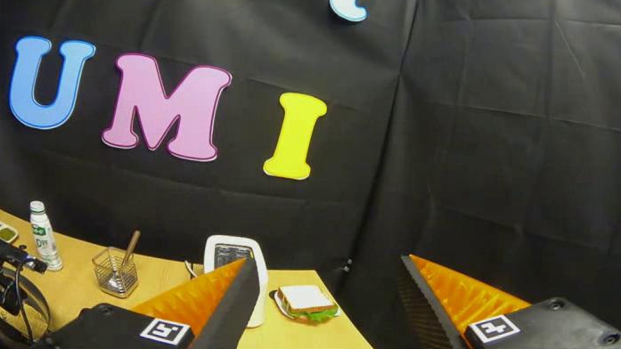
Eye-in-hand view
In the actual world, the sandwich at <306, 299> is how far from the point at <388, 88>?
That's roughly 96.5 centimetres.
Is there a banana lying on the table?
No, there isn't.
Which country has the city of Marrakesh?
Marrakesh is in Morocco.
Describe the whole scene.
A wooden table stands in front of a black cloth backdrop decorated with big colourful letters. On the table are a bottle, a small wire basket, a white rounded object and some food with green leaves. Two orange and black gripper fingers with square markers reach in from the bottom of the view.
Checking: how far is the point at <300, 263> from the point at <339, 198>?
32.7 centimetres
